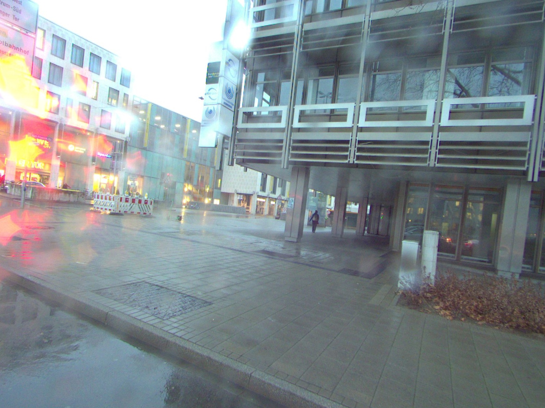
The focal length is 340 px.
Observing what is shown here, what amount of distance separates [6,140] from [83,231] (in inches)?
1654

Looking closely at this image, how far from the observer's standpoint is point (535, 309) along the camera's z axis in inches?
237

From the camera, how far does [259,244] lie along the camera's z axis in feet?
41.1

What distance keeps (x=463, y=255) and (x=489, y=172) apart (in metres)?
4.45

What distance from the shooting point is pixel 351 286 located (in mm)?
7052

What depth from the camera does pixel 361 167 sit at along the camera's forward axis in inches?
503

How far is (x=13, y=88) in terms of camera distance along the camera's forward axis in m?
9.76

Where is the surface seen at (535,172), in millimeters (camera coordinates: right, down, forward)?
(7186, -818, 9676)

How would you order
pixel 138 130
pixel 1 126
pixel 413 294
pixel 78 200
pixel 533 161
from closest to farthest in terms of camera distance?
pixel 413 294, pixel 533 161, pixel 78 200, pixel 1 126, pixel 138 130

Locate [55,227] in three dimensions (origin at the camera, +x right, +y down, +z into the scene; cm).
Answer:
(-702, 75, 1045)

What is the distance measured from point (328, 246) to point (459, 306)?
8.29 meters

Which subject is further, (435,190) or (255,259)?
(435,190)

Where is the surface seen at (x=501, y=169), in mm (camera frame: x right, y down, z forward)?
(6559, -950, 10075)

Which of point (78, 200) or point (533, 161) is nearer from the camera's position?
point (533, 161)

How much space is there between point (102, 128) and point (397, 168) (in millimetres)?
48141

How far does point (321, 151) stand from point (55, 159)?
43.4 metres

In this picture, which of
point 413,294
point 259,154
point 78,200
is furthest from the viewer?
point 78,200

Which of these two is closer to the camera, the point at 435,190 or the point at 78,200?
the point at 435,190

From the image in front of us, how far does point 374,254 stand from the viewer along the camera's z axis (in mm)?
12986

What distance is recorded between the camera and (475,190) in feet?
46.2

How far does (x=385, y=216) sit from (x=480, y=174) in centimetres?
2388

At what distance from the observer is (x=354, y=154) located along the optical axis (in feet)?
39.0

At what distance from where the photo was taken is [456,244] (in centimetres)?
1422
